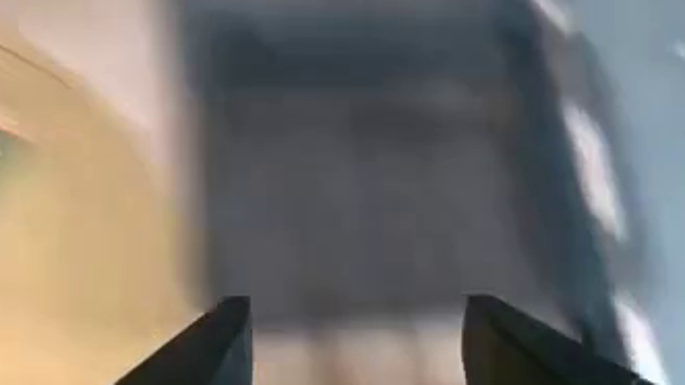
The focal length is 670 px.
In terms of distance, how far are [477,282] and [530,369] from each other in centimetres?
28.3

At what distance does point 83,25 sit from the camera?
0.357 m

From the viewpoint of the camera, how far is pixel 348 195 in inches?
14.13

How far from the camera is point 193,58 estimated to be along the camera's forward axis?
36.6cm

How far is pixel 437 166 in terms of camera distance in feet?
1.244

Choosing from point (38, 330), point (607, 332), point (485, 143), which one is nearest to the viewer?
point (38, 330)

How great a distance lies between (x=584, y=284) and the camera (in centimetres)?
35.7

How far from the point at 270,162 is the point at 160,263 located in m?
0.079

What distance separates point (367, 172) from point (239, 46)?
0.101 metres

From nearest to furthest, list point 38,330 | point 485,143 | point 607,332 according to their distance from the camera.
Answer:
point 38,330 → point 607,332 → point 485,143

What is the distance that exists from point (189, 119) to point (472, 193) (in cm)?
16.0

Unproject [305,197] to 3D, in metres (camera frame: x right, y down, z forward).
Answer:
(-0.020, 0.003, 0.352)

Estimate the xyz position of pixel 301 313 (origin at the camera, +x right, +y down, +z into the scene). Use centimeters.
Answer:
(-2.1, 5.9, 32.9)

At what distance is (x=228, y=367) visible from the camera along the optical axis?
8.2 centimetres

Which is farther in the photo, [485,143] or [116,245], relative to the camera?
[485,143]

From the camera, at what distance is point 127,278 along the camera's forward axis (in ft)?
1.025

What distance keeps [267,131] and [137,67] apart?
78 mm

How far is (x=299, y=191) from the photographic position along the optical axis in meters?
0.353

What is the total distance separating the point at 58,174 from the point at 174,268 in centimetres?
7.4

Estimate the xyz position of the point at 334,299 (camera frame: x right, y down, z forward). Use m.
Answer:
(-0.005, 0.053, 0.336)

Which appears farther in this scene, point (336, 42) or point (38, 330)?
point (336, 42)

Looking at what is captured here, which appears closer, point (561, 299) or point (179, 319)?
point (179, 319)

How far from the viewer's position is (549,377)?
0.077 metres
